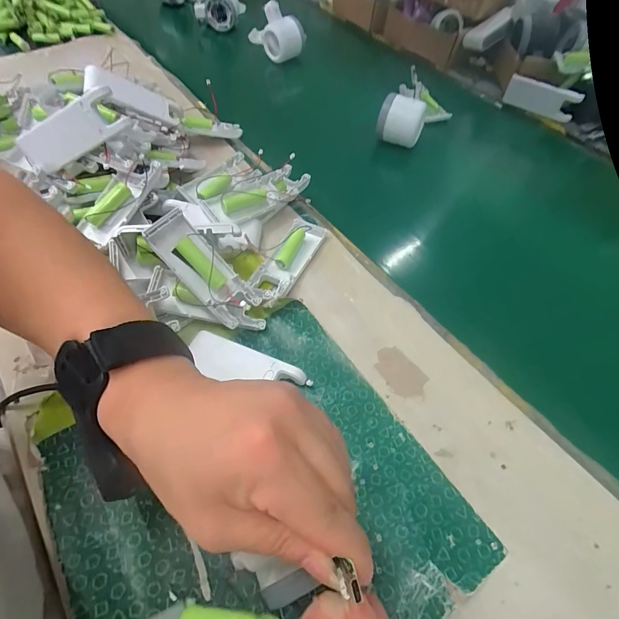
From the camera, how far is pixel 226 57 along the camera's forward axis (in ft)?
2.79

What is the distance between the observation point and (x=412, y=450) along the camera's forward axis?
278 millimetres

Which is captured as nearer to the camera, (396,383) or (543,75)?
(396,383)

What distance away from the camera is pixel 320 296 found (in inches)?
14.05

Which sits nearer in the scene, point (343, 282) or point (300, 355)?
point (300, 355)

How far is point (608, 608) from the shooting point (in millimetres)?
229

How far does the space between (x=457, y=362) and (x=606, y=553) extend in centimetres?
15.5

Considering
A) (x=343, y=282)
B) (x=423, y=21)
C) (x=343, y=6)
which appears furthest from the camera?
(x=343, y=6)

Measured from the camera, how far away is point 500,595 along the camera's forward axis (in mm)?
234

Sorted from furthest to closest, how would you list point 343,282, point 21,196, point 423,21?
point 423,21 > point 343,282 > point 21,196

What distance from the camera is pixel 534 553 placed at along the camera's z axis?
9.65 inches

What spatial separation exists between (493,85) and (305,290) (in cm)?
55.2

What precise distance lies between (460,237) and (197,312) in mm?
744

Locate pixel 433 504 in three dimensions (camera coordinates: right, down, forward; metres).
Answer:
(0.088, 0.138, 0.259)

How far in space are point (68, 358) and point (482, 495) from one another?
0.28m

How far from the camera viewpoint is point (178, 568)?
23.6 cm

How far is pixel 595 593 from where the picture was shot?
0.23m

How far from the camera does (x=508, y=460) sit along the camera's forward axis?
27.6 cm

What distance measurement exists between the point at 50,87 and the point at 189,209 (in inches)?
7.53

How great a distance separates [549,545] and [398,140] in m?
0.47

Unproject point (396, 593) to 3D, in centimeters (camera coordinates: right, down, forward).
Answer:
(5.5, 17.9, 23.0)

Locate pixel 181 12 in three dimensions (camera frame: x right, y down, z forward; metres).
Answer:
(-0.294, -0.680, 0.838)
